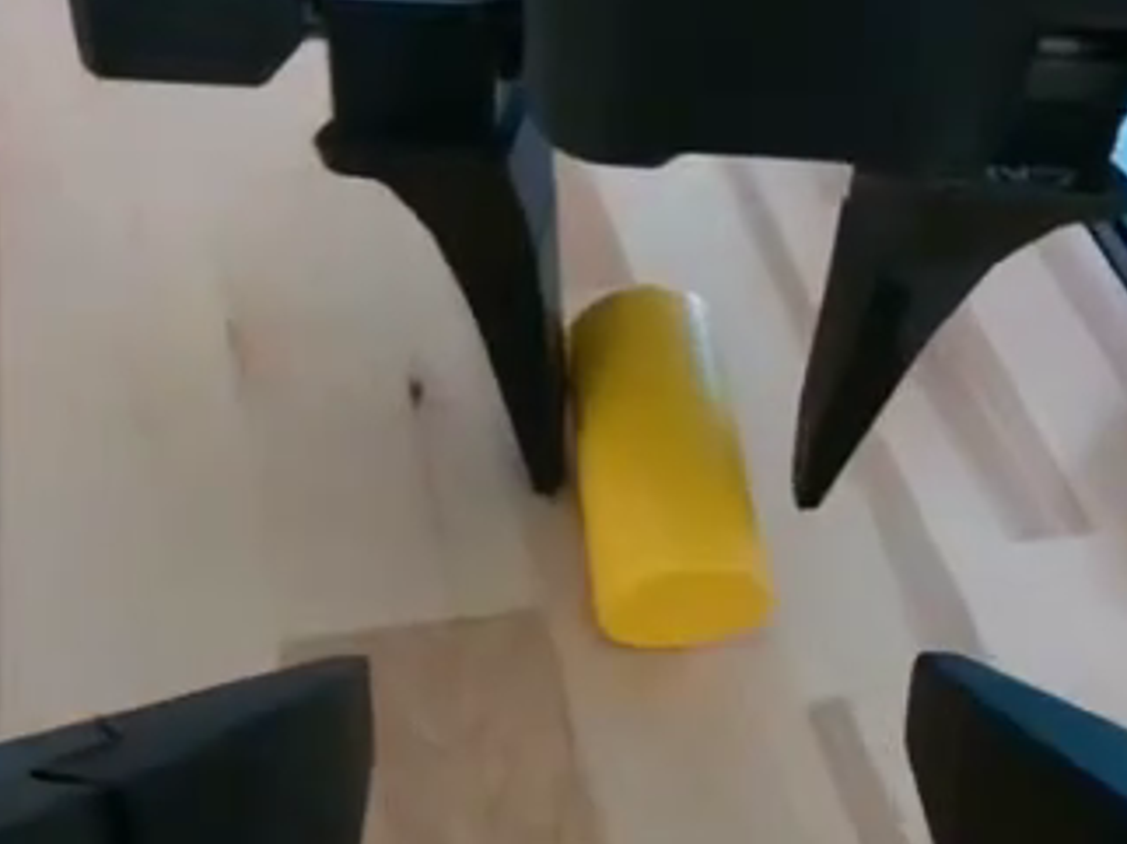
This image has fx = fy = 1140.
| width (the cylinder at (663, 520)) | 30mm |
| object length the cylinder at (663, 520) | 69mm |
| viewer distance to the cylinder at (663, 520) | 191mm |
